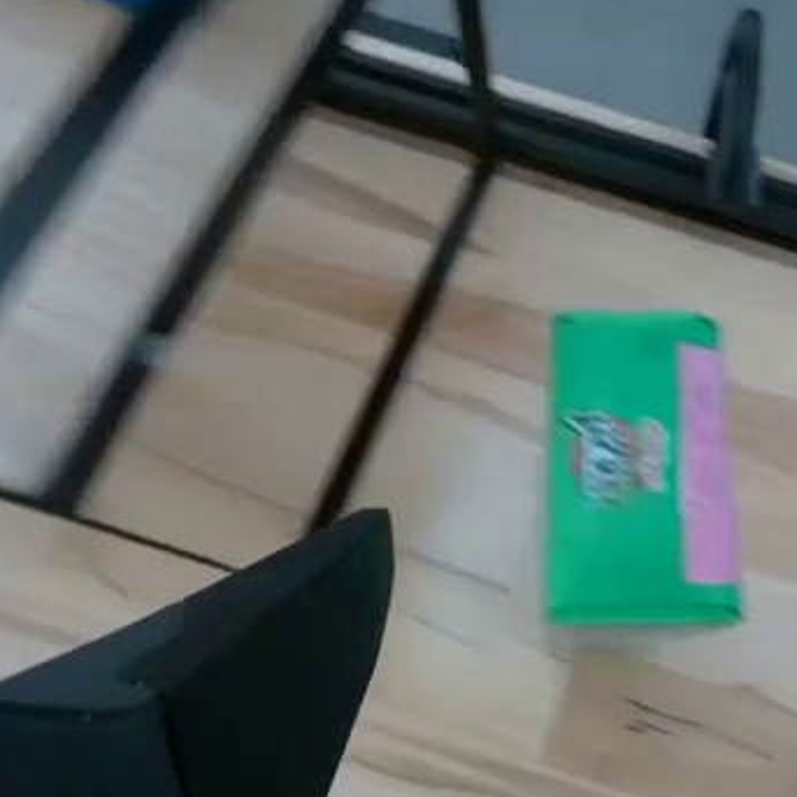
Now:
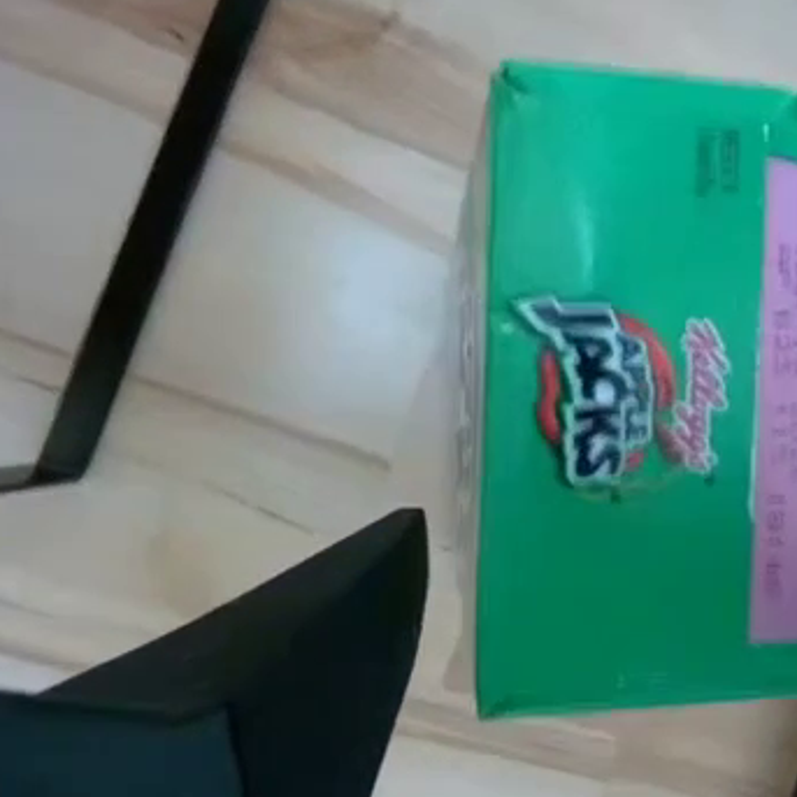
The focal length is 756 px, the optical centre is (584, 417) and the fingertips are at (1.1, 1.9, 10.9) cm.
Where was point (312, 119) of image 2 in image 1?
[460, 364]
